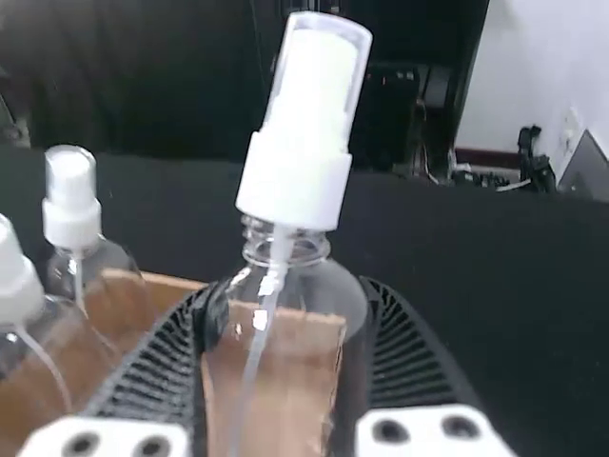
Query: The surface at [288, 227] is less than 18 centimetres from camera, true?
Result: Yes.
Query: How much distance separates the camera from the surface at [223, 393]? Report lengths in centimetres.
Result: About 11.1 centimetres.
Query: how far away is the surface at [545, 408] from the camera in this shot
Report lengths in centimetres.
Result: About 23.2 centimetres.
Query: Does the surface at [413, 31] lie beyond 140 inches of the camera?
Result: No.
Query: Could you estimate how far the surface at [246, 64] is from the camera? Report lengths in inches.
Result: About 24.5 inches.
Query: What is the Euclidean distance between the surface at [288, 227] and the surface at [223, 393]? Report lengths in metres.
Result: About 0.047 metres.
